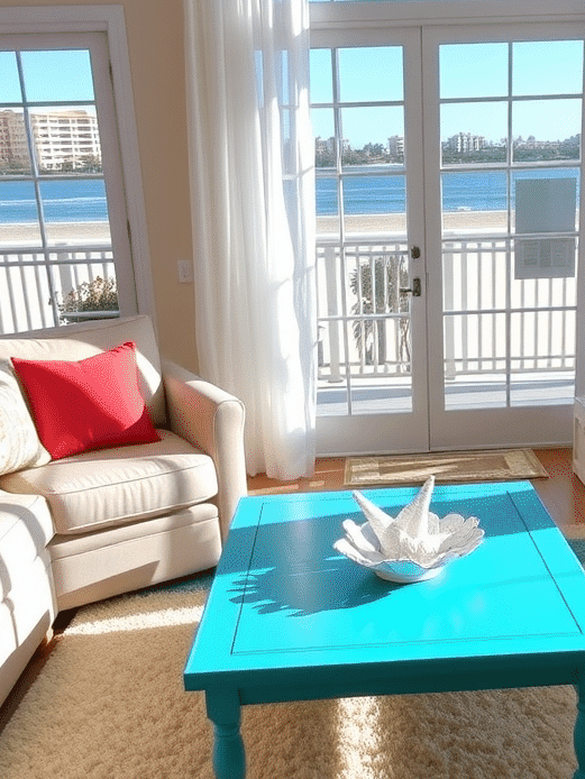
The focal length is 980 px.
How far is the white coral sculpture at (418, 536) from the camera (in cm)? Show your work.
Edges: (338, 540), (483, 539)
True size ≈ 38.5 cm
Apparent size = √((483 - 338)² + (540 - 539)²) = 145 px
Depth = focal length × true size / apparent size = 980 × 38.5 / 145 = 260.2 cm
